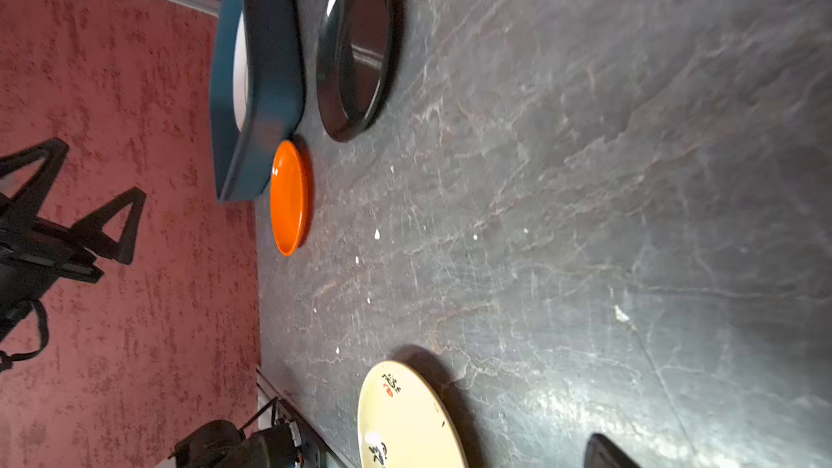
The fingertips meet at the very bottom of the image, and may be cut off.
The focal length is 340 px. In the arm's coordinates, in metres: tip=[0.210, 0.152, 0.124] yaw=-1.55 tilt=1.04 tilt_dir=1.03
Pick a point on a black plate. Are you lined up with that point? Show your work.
Black plate: at (359, 8)
Spot straight below the gripper: (610, 380)
Offset right in the image: about -0.211 m
Offset up in the image: about 0.273 m
Image right, in the arm's axes = (cos(yaw), sin(yaw)) = (cos(-1.55), sin(-1.55)) = (0.021, -1.000)
Image up, in the arm's axes = (-sin(yaw), cos(yaw)) = (1.000, 0.021)
Move = offset right * image right + offset up * image up = -0.211 * (0.021, -1.000) + 0.273 * (1.000, 0.021) = (0.269, 0.217) m
New position = tip + move = (0.210, 0.152) + (0.269, 0.217) = (0.479, 0.369) m
Distance to move = sqrt(0.269^2 + 0.217^2) = 0.346 m
Lined up (within 0.02 m)? 0.346 >= 0.02, so no
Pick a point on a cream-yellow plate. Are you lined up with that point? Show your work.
Cream-yellow plate: at (413, 463)
Spot straight below the gripper: (610, 380)
Offset right in the image: about -0.157 m
Offset up in the image: about -0.102 m
Image right, in the arm's axes = (cos(yaw), sin(yaw)) = (cos(-1.55), sin(-1.55)) = (0.021, -1.000)
Image up, in the arm's axes = (-sin(yaw), cos(yaw)) = (1.000, 0.021)
Move = offset right * image right + offset up * image up = -0.157 * (0.021, -1.000) + (-0.102) * (1.000, 0.021) = (-0.105, 0.155) m
New position = tip + move = (0.210, 0.152) + (-0.105, 0.155) = (0.105, 0.307) m
Distance to move = sqrt((-0.105)^2 + 0.155^2) = 0.187 m
Lined up (within 0.02 m)? 0.187 >= 0.02, so no
